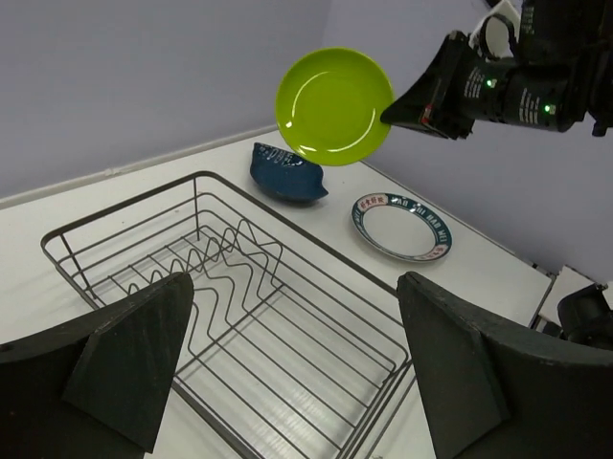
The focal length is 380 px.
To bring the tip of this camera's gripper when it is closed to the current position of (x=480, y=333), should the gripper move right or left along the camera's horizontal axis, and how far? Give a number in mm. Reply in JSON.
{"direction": "right", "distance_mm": 44}

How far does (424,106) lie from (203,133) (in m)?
0.568

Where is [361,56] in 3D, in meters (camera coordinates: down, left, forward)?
(-0.215, -0.063, 0.450)

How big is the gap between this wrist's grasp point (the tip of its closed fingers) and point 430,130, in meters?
0.317

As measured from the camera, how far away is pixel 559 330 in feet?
1.954

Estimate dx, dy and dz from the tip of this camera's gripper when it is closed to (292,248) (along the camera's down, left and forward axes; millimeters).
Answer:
(6, 23, 487)

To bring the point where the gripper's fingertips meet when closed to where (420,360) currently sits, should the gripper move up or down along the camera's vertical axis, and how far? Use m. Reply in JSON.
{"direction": "down", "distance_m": 0.025}

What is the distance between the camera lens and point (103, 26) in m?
0.561

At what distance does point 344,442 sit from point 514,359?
398mm

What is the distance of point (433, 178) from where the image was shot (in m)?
0.874

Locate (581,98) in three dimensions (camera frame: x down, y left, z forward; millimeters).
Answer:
(-112, -223, 303)

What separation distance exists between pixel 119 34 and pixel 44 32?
0.103 metres

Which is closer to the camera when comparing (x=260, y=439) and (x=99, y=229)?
(x=260, y=439)

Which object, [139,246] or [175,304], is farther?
[139,246]

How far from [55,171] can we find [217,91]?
346mm

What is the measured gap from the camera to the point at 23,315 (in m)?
0.445

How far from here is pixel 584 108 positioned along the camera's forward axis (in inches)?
12.11

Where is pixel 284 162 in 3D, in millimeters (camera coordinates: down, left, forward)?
(-154, 52, 794)

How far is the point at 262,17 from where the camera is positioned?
2.493 ft

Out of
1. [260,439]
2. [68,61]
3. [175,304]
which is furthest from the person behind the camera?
[68,61]

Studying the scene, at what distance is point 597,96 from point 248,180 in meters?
0.580

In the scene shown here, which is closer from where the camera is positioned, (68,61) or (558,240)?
(68,61)

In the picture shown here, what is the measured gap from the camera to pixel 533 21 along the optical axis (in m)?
0.289

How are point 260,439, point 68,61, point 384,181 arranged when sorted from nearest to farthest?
1. point 260,439
2. point 68,61
3. point 384,181

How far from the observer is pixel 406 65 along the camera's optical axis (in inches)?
32.01

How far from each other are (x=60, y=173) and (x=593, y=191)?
950mm

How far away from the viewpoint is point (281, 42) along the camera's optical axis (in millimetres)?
835
